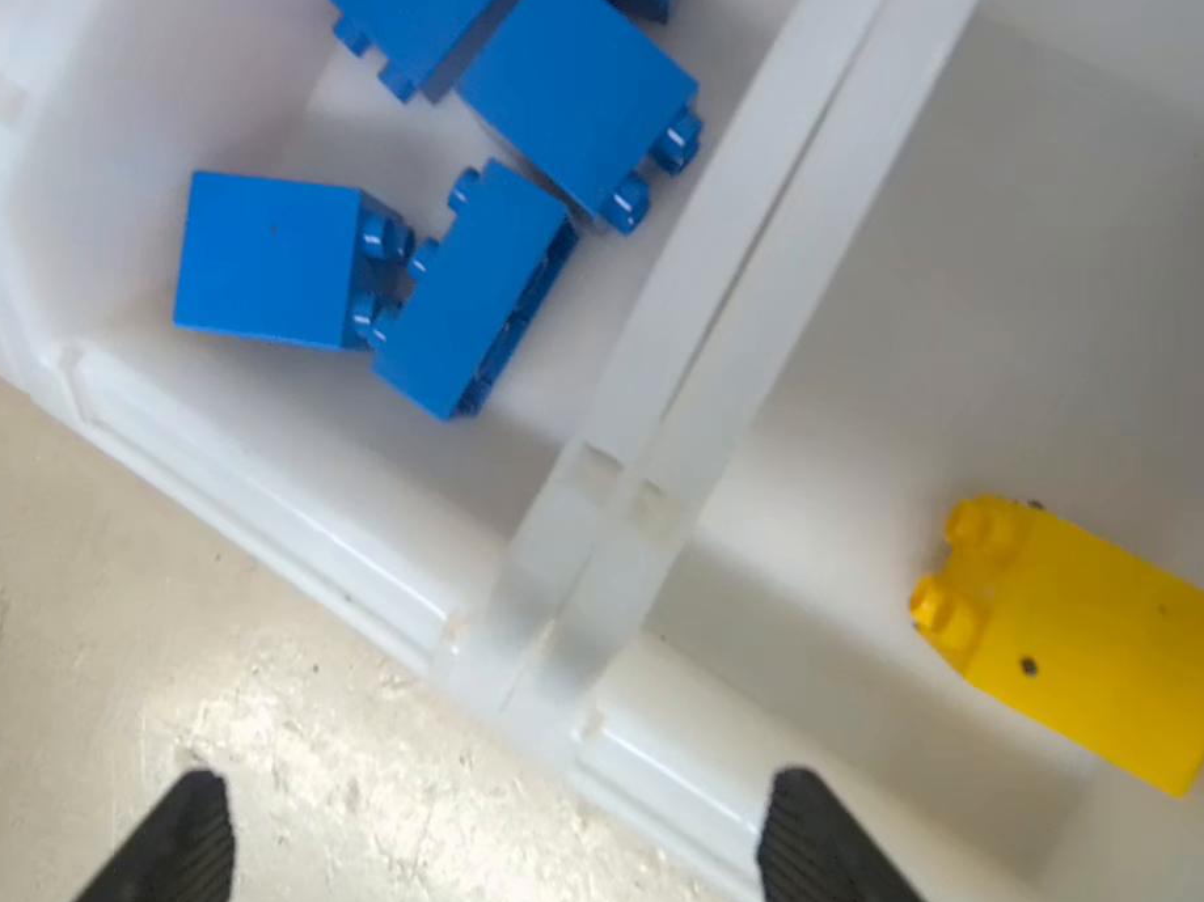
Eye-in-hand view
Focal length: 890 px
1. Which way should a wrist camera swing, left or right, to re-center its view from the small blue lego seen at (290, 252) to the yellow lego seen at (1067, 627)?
Right.
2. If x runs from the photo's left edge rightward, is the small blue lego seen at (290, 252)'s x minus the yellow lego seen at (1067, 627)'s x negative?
Yes.
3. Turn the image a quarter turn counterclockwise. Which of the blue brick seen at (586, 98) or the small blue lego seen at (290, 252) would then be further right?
The small blue lego.
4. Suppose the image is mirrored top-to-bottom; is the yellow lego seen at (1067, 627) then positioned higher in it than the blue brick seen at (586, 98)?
Yes.
